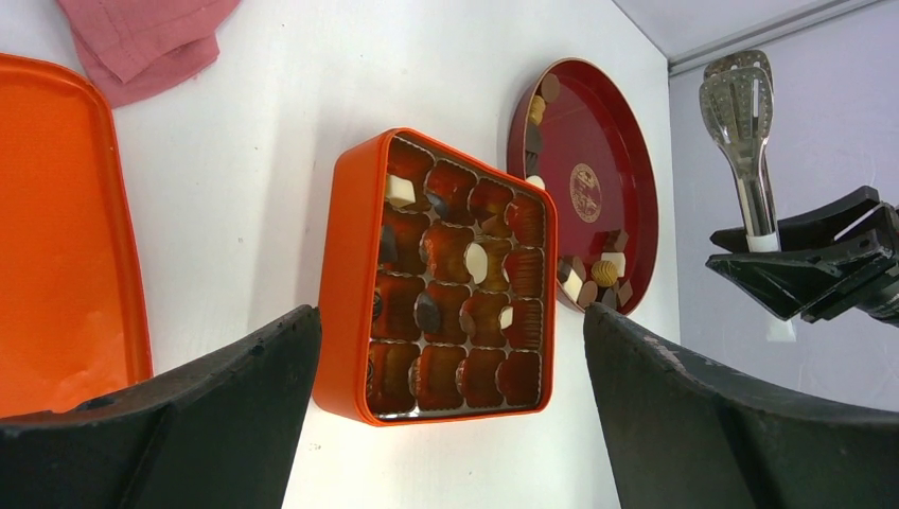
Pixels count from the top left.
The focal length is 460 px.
Find the depth of the orange gridded box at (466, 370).

331 mm

Looking down the gripper's axis, how far ahead of the tips is the orange lid?

33 mm

Where is the orange gridded box left-right relative to the gripper fingers, and how far?

right by 10 mm

How far to the left or right of where the gripper is pointing is the red cloth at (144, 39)?

left by 156 mm

Looking at the image, is the orange lid situated on the gripper's left or right?

left

Would a 300 mm advance of the TCP along its approach vector fall short of the red cloth? Reply YES or NO.

NO

